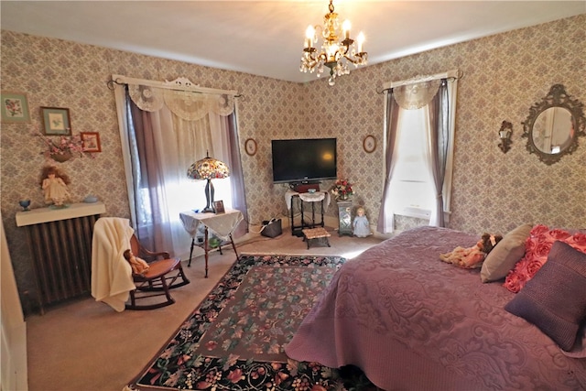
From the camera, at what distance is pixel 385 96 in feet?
13.0

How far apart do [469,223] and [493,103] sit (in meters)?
1.48

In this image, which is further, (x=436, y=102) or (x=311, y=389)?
(x=436, y=102)

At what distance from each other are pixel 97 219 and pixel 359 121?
375 centimetres

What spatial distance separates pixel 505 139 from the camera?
311cm

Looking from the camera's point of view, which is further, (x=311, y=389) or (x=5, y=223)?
(x=5, y=223)

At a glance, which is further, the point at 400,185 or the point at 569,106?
the point at 400,185

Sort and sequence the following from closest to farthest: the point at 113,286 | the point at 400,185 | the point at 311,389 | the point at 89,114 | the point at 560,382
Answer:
the point at 560,382 → the point at 311,389 → the point at 113,286 → the point at 89,114 → the point at 400,185

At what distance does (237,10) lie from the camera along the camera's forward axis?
234 centimetres

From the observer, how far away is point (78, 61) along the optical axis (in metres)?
2.89

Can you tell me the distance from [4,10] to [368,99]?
4.03 m

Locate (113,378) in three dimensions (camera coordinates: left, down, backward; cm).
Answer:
(121, 124, -185)

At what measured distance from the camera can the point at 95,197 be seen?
3002 mm

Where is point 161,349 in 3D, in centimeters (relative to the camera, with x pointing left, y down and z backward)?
(101, 118, -210)

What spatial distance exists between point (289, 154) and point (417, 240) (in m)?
2.68

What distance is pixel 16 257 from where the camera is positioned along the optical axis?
2.69 metres

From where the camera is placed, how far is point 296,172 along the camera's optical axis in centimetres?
454

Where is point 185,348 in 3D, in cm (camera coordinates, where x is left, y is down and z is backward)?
(82, 117, -210)

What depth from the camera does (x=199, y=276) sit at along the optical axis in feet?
10.9

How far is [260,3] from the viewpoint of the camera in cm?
224

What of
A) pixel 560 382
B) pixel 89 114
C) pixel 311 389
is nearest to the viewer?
pixel 560 382

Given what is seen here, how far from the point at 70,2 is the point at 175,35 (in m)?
0.86

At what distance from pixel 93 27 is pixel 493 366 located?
3.81 meters
